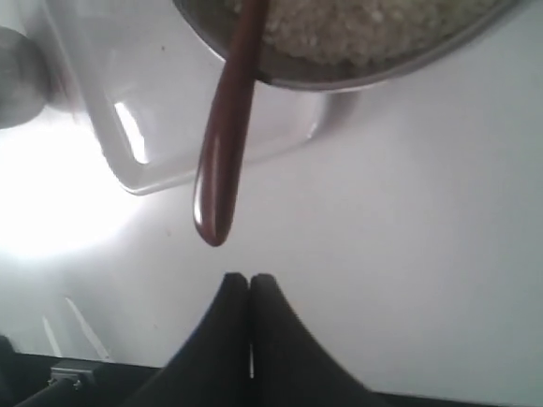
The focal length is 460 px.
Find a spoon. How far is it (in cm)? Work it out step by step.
Position in the image: (217, 181)
Opposite edges: (209, 118), (248, 124)
Size in the image = sqrt((248 - 209)^2 + (124 - 118)^2) = 39 px
Real size ≈ 1.3 cm
Distance = focal length * real size / size in the image = 460 * 1.3 / 39 = 15.3 cm
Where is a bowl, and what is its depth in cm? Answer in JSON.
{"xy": [209, 18], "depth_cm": 16.3}
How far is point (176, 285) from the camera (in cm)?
31.9
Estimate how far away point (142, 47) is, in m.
0.279
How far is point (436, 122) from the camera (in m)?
0.175
